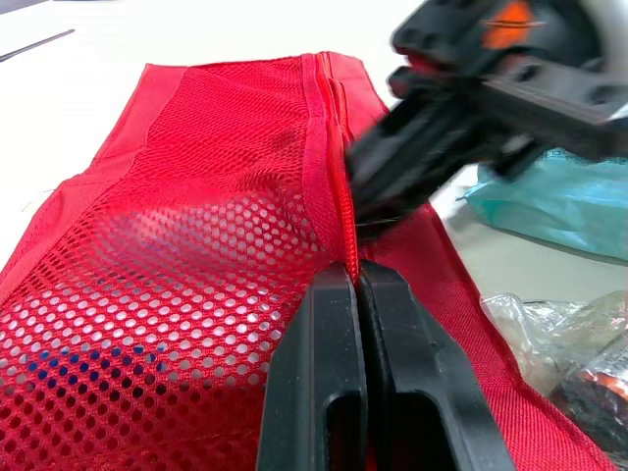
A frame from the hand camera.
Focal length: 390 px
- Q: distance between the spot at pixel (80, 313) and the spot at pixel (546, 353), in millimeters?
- 158 millimeters.
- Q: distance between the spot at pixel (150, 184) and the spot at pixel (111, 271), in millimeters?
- 51 millimeters.
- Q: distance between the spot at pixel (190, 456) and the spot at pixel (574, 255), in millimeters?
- 175 millimeters.
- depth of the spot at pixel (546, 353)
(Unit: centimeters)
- 13.9 centimeters.
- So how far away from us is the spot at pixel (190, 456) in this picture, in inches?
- 3.4 inches.
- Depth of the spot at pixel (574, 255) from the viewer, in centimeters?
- 17.4 centimeters.
